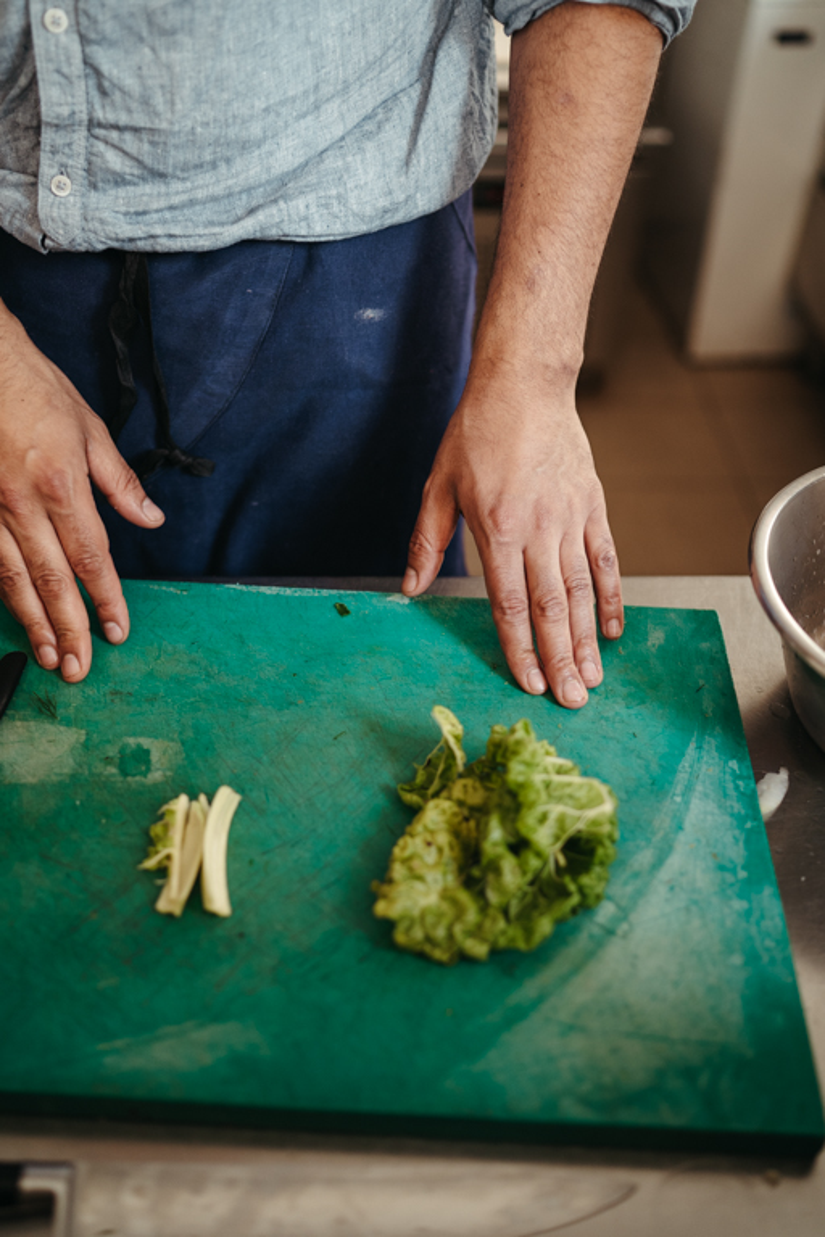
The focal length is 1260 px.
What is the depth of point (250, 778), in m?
0.732
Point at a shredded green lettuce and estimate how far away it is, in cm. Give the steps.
Location: (495, 848)
Edge pixels: (398, 944), (572, 764)
Size in the image = sqrt((572 - 398)**2 + (944 - 764)**2) = 250 px
Actual size ~ 13.0 cm
Distance = focal length * actual size / size in the image = 1260 * 13.0 / 250 = 65.5 cm
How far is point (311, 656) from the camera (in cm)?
80.6
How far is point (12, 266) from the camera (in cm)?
86.6
